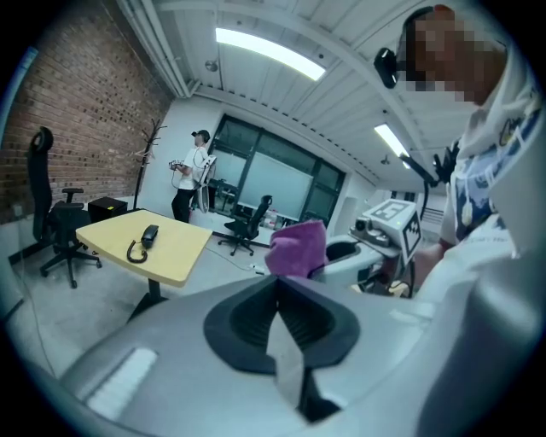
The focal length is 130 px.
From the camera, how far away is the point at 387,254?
126mm

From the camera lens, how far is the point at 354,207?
2834 millimetres

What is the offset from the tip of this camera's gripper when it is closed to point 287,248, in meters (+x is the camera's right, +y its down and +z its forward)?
(0.004, -0.019, 0.010)

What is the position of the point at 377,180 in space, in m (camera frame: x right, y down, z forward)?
(3.243, -1.038, 3.381)

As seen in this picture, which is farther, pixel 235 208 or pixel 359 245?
pixel 235 208

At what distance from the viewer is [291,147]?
296.1cm

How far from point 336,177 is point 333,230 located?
4.875 ft

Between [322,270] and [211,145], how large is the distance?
314.5 cm

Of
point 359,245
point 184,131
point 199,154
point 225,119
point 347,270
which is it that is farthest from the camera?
point 225,119

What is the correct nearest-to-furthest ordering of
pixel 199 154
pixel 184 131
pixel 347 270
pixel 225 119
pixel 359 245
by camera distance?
pixel 347 270
pixel 359 245
pixel 199 154
pixel 184 131
pixel 225 119

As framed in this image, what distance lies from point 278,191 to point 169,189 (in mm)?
2433

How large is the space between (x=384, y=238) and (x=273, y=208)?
9.744ft

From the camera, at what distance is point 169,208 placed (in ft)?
7.515

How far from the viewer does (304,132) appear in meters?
2.553

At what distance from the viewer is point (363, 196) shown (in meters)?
3.393

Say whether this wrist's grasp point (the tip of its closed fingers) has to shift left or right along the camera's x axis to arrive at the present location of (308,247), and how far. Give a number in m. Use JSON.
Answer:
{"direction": "right", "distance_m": 0.025}

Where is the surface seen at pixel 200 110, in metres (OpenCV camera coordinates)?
(-1.554, -2.138, 2.026)

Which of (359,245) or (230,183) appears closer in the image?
(359,245)

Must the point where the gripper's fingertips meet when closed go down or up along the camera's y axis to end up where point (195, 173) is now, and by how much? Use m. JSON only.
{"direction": "up", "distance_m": 0.604}

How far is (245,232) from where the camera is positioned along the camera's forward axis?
7.110 ft

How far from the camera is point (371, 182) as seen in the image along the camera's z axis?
10.978ft

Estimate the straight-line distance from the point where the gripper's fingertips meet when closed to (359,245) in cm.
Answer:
12.5

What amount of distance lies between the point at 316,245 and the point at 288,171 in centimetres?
311.3

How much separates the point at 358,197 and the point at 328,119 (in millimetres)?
2333

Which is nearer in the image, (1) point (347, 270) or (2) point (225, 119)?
(1) point (347, 270)

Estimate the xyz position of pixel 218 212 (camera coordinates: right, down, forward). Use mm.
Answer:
(-1291, -8, 2828)

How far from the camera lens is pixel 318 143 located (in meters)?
2.680
